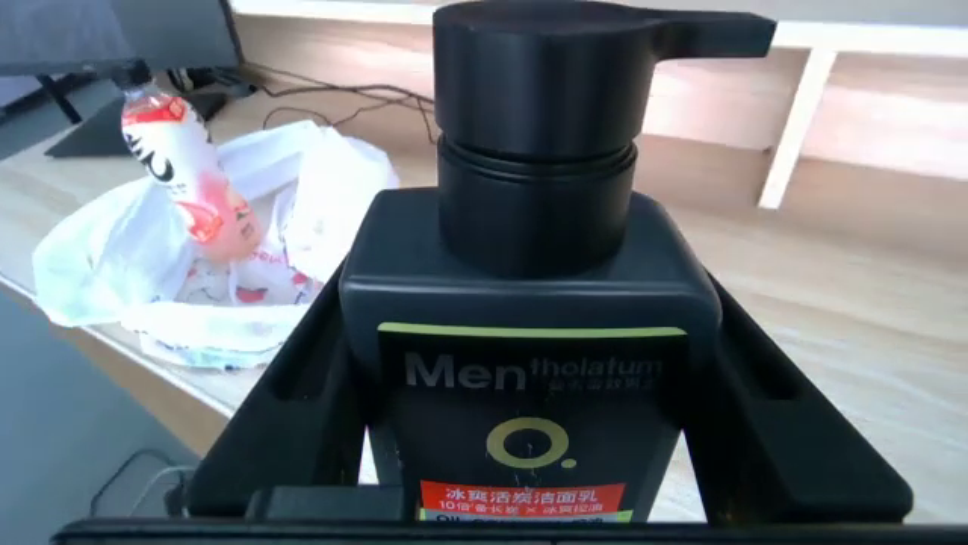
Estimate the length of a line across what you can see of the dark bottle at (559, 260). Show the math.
Physical size: about 6.6 cm
Edge pixels: (363, 225), (714, 289)
Size in pixels = sqrt((714 - 363)^2 + (289 - 225)^2) = 357 px
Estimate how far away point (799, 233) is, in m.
0.461
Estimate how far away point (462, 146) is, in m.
0.079
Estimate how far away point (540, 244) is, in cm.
8.0
